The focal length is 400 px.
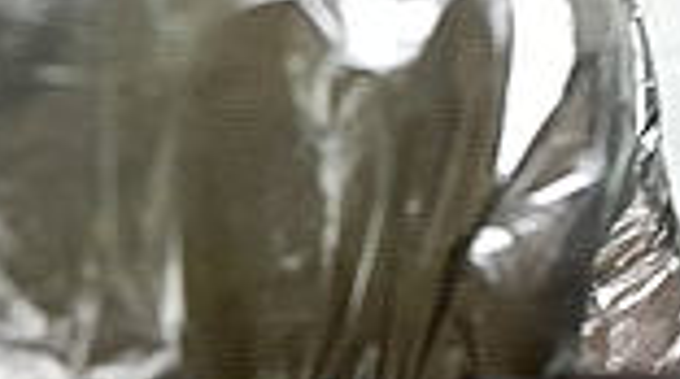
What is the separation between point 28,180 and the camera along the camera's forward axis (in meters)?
0.089

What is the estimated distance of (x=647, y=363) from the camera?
0.470 ft

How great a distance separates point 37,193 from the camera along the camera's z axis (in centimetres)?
9.0

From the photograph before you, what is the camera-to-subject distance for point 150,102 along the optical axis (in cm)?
10.8

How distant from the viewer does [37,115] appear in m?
0.092

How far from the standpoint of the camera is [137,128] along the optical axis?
105mm

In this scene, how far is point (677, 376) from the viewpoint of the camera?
0.467 ft

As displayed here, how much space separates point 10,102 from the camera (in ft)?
0.297

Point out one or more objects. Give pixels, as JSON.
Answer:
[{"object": "trash bag", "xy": [268, 211]}]
